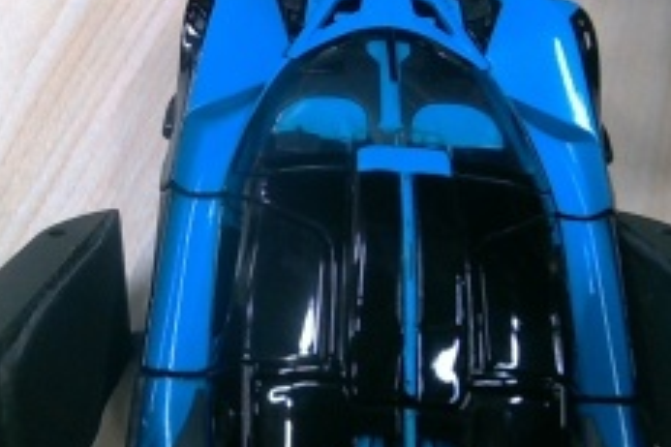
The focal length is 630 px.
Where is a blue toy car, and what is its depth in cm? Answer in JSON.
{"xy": [384, 393], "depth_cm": 6.3}
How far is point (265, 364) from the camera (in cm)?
6.6
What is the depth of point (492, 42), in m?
0.093
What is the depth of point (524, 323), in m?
0.069
